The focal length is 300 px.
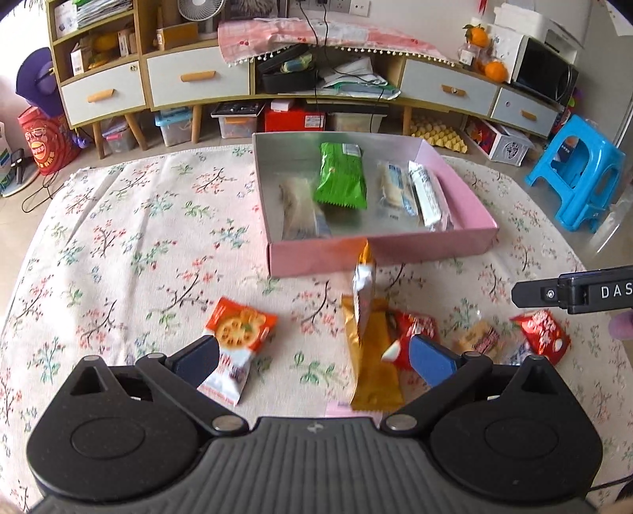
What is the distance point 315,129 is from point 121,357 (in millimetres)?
1060

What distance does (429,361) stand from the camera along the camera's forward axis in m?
0.11

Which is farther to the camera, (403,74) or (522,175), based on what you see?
(522,175)

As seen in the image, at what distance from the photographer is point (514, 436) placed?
4.4 centimetres

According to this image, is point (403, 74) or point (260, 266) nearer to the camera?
point (260, 266)

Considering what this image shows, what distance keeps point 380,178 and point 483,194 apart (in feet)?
0.62

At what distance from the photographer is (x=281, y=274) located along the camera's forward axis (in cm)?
26.0

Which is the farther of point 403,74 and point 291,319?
point 403,74

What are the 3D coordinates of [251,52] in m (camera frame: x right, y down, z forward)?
(-0.206, -0.713, 0.762)

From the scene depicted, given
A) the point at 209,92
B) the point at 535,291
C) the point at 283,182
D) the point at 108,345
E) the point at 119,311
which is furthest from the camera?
the point at 209,92

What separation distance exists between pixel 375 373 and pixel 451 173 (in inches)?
11.32

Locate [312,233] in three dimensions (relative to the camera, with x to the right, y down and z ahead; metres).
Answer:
(-0.001, -0.033, 0.275)

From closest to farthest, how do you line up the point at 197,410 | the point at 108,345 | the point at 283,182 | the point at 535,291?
1. the point at 197,410
2. the point at 535,291
3. the point at 108,345
4. the point at 283,182

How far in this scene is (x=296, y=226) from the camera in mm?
279

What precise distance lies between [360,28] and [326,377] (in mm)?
1129

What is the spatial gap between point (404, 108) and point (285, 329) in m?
1.17

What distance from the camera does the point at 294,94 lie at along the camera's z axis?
91.4 centimetres

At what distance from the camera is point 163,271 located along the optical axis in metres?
0.26

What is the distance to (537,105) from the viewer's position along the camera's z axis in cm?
95.5

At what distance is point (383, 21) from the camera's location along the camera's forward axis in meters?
0.90

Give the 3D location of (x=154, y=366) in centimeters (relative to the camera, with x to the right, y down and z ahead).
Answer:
(-5.4, 3.3, 8.6)

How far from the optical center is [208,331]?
212 millimetres

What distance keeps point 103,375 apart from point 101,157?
132.2 centimetres
